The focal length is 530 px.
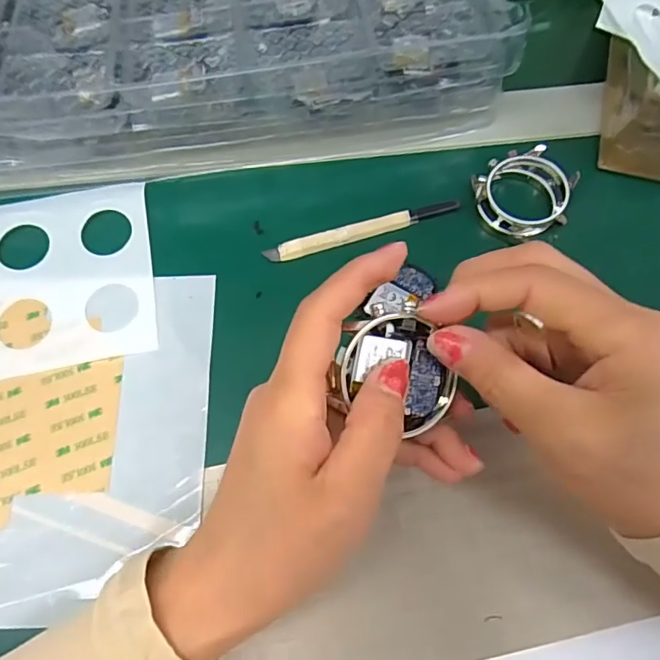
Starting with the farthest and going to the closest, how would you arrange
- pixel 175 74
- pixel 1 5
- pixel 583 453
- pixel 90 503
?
pixel 1 5 > pixel 175 74 > pixel 90 503 > pixel 583 453

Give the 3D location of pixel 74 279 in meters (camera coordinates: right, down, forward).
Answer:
(-0.141, -0.028, 0.292)

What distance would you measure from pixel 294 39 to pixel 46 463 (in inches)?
10.58

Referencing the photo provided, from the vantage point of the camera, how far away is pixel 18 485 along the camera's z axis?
0.831 ft

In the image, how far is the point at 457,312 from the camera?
7.18 inches

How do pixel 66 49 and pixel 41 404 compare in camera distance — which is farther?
pixel 66 49

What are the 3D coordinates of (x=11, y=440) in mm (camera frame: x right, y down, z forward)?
(-157, 55, 261)

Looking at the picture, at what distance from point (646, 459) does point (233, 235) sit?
9.02 inches

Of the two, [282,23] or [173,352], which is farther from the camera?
[282,23]

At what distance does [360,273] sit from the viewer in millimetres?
180

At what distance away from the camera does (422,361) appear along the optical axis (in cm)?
19.6

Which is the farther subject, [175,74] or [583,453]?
[175,74]

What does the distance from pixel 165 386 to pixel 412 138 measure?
21.7 centimetres

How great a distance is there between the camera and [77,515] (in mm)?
246

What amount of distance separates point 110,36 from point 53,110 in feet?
0.21

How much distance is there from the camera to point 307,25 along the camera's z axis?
0.32m

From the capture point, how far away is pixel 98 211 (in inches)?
12.07

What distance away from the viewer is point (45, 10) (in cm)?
33.8

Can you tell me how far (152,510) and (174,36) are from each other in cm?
27.2

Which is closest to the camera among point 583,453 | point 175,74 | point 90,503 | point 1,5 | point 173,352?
point 583,453

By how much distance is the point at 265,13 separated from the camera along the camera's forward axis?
32.6 cm

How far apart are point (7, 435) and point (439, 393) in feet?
0.70

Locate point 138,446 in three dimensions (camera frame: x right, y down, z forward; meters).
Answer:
(-0.093, 0.057, 0.258)
